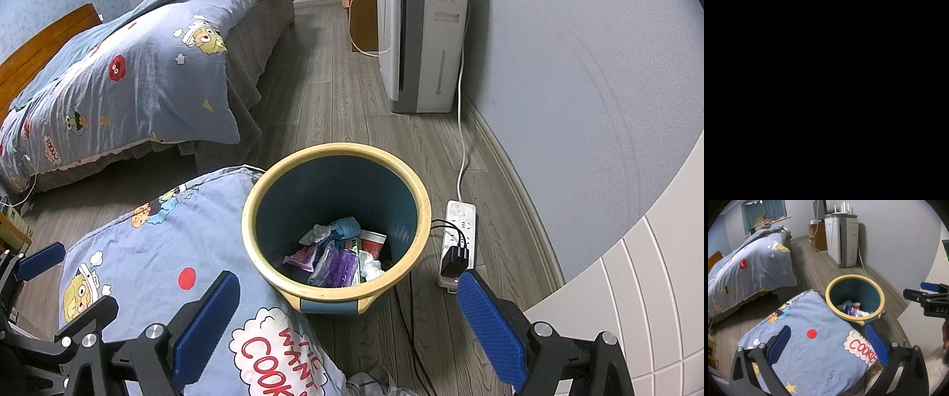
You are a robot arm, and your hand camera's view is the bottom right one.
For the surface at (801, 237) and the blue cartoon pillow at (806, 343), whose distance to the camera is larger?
surface at (801, 237)
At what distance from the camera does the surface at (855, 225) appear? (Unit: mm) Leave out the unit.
654
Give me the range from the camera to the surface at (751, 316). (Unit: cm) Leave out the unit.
64.4
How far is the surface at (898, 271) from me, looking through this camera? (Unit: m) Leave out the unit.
0.539
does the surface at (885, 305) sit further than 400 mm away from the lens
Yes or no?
Yes
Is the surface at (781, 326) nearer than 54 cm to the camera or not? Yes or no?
Yes
